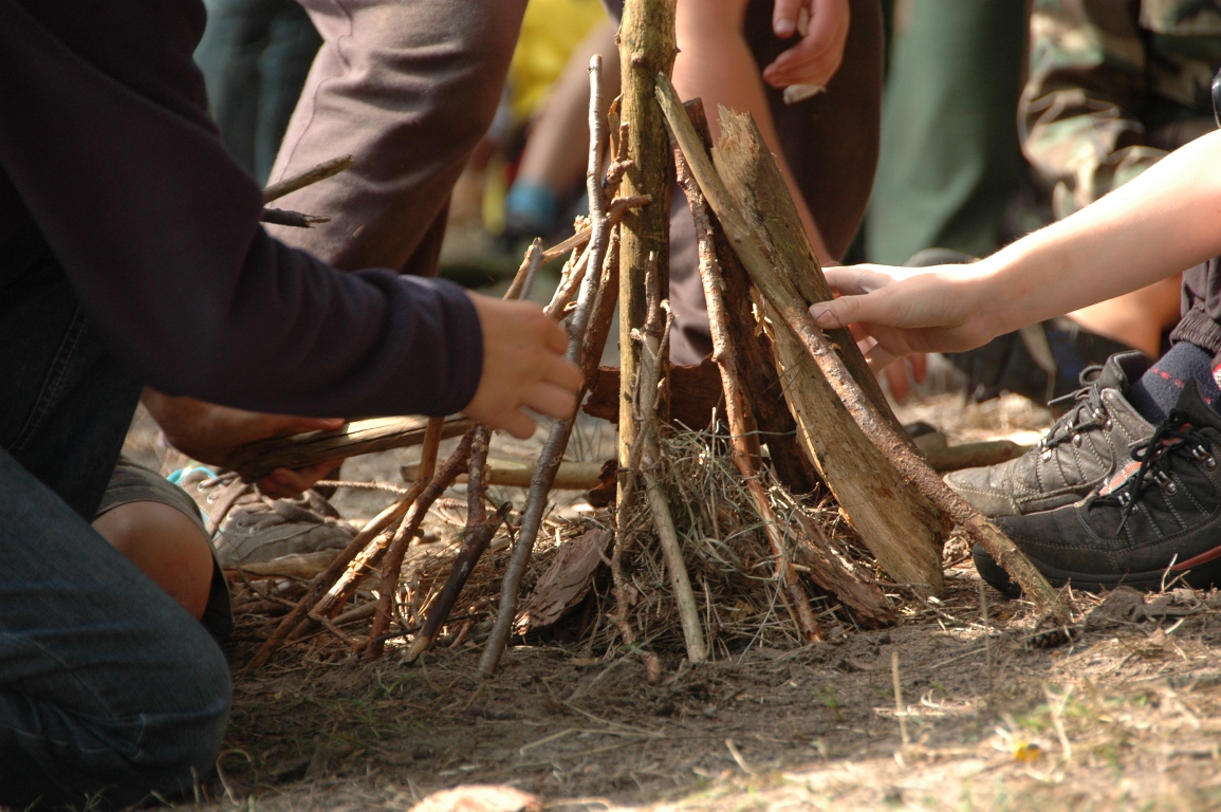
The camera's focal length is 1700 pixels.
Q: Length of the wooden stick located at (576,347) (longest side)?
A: 0.54m
